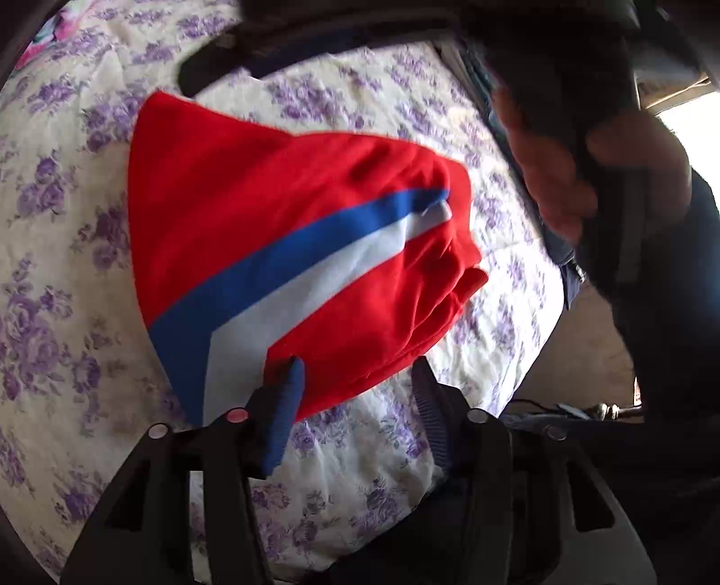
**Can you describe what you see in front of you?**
A red piece of fabric with blue and white stripes lies on a white cloth with purple flowers, with gripper jaws at the bottom and a person's hand holding a dark device at the upper right.

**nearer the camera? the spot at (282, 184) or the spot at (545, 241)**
The spot at (282, 184).

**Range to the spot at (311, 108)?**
20.3 centimetres.

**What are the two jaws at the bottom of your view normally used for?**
Gripping and picking things up

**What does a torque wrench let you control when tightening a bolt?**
How much turning force is applied

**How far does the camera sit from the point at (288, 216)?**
13.0 centimetres.

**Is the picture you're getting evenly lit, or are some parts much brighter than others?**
It's uneven, with a washed-out bright patch at the upper right and dark areas at the lower right.

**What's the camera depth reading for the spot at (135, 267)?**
10.2 centimetres.

